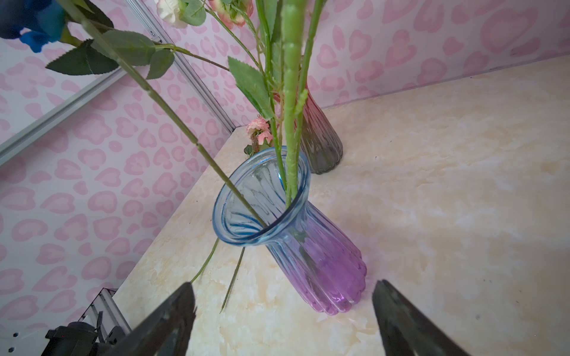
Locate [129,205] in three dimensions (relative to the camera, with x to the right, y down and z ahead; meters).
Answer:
(-0.531, 0.087, 0.688)

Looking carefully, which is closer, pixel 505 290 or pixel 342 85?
pixel 505 290

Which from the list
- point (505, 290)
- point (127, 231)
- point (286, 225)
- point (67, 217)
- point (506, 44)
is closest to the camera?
point (286, 225)

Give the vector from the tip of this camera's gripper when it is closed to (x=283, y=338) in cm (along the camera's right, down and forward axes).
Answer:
(0.1, 17.2, 20.2)

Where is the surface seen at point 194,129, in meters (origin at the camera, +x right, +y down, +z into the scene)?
(-0.381, -0.200, 0.856)

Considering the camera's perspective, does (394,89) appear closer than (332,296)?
No

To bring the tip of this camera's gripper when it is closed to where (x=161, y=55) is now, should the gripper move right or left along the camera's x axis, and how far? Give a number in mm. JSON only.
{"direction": "left", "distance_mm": 140}

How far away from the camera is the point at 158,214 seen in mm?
759

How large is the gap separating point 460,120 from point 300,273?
0.399 metres

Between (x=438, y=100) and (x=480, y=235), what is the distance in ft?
0.961

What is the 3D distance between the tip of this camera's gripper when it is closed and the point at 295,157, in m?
0.073

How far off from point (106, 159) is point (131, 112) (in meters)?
0.168

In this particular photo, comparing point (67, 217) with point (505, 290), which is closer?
point (505, 290)

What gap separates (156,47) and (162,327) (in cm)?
26.2

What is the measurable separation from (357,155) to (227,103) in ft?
2.144

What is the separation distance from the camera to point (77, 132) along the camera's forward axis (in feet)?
1.920

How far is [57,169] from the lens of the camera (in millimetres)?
558

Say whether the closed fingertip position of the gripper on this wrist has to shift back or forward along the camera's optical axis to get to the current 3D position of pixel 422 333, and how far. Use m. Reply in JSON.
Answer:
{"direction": "back", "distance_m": 0.032}

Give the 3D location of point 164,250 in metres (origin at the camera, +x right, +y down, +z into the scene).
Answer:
(-0.357, 0.202, 0.596)

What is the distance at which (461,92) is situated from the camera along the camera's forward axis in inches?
16.12

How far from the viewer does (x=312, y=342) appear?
0.901ft

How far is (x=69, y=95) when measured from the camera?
57.0 centimetres

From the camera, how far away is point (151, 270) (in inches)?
22.28

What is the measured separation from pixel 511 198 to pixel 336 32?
47.4cm

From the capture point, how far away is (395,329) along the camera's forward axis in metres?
0.077

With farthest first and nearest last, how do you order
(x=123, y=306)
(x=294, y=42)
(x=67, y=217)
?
(x=67, y=217)
(x=123, y=306)
(x=294, y=42)

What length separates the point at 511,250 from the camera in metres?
0.233
